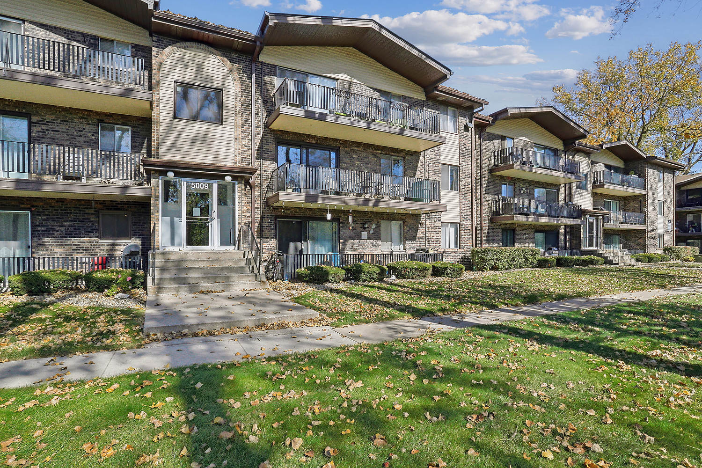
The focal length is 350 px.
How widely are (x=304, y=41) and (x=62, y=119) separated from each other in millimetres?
9022

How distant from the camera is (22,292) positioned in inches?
362

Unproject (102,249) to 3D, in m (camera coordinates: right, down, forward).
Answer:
(-8.51, 0.52, 12.12)

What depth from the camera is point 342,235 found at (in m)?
15.5

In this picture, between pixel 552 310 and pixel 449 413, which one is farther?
pixel 552 310

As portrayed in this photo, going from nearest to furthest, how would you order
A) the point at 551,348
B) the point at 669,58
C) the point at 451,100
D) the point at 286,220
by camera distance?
the point at 551,348
the point at 286,220
the point at 451,100
the point at 669,58

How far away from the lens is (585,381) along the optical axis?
446 cm

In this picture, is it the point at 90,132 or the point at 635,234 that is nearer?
the point at 90,132

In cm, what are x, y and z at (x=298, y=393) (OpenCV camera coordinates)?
(-60, 180, 401)

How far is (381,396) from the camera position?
3.99m

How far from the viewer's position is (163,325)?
6.21 m

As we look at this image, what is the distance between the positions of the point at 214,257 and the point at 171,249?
1974 millimetres

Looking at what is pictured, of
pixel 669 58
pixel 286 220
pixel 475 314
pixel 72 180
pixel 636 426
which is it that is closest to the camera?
pixel 636 426

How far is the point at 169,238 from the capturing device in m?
12.1

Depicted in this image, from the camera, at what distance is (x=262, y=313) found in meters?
7.33

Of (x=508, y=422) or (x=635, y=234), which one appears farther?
(x=635, y=234)

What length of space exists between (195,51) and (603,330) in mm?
14707

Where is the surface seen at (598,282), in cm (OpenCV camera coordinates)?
(966, 189, 1383)

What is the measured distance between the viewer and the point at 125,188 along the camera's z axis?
1125cm

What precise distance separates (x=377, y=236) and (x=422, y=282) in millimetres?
3794

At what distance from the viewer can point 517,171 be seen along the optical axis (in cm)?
2058

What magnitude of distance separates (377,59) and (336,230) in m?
8.23

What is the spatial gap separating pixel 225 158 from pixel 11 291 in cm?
708
